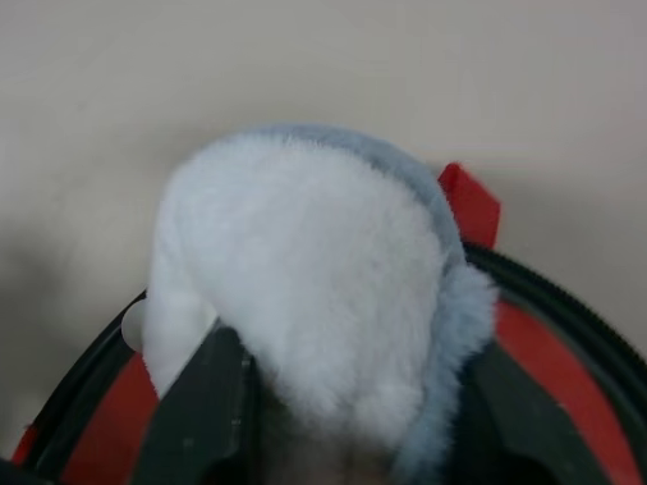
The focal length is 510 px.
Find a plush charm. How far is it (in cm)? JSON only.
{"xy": [306, 237], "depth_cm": 7.3}
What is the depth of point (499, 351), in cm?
7.2
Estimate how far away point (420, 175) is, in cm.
8.4
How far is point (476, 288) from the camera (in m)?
0.08
